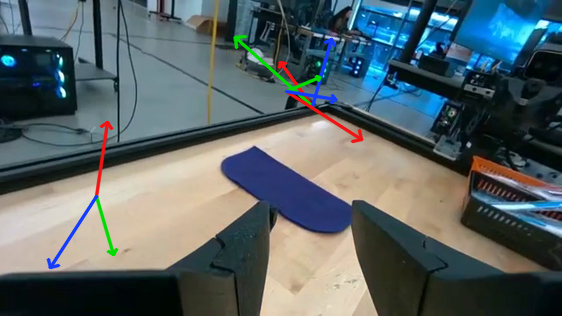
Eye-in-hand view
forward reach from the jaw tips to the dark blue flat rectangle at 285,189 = 25.1 cm.
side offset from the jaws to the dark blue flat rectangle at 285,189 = 0.8 cm to the left.
